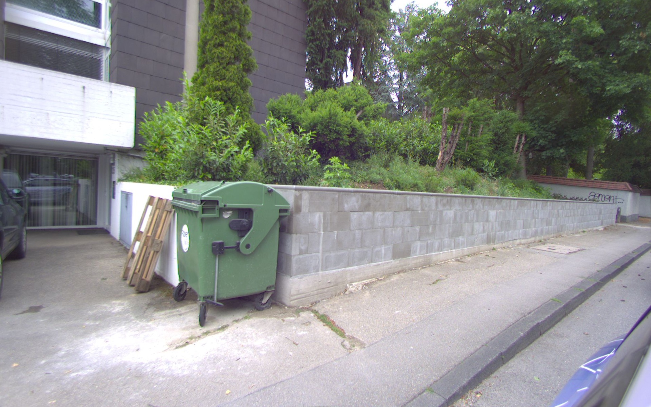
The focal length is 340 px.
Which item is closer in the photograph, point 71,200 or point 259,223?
point 259,223

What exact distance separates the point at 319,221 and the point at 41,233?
781 cm

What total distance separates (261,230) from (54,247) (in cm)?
569

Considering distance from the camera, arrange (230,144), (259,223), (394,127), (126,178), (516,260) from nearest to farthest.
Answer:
(259,223) < (230,144) < (516,260) < (126,178) < (394,127)

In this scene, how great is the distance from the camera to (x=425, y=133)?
13256 mm

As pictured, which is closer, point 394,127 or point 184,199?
point 184,199

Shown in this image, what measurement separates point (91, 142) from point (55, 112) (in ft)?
2.61

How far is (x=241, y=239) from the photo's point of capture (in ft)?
11.6

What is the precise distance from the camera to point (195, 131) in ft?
15.4

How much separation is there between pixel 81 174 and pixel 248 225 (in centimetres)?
856

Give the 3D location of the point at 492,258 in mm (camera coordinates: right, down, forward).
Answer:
(3436, 1128, 6736)

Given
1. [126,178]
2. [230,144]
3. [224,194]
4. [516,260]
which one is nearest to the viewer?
[224,194]

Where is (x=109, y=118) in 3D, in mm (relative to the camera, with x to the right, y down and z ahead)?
(-4644, -1706, 7387)

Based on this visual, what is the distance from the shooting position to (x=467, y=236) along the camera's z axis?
6.93m

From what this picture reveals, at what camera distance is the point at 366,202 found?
486cm

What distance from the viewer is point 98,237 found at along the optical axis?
7.92m

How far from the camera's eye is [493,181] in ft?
43.1

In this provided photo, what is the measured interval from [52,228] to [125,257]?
4.77 meters

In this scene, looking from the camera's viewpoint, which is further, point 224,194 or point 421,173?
point 421,173

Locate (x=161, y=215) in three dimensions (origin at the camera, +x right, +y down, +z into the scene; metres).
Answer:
(-2.10, 0.21, 4.43)

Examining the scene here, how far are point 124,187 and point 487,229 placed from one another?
8.02 m

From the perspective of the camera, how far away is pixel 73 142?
727 centimetres

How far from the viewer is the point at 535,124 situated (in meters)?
17.9
